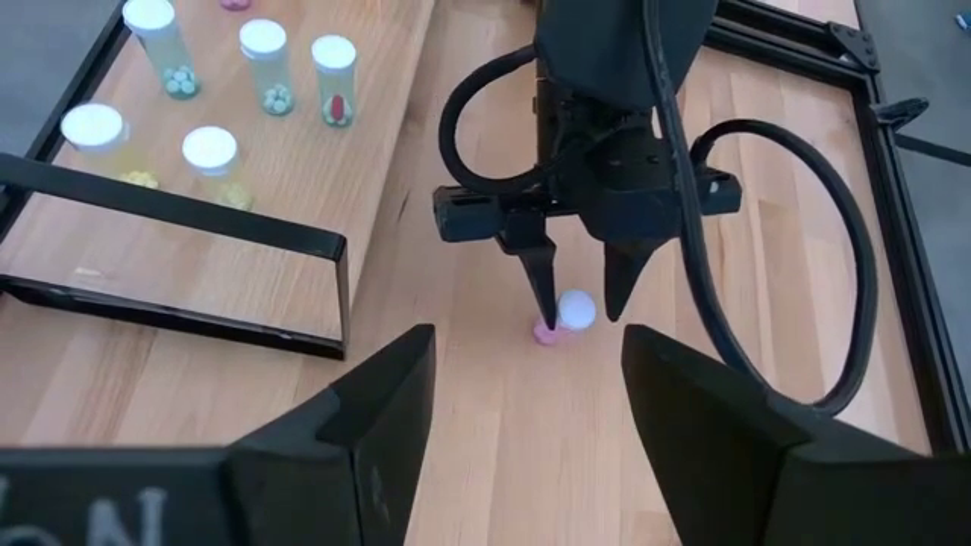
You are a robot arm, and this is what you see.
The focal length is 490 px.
[INFO] side offset from the gripper to the pink bottle near (565,316): Right by 42 millimetres.
[INFO] the pink bottle near (565,316) along-axis offset from fingertips: 197 millimetres.
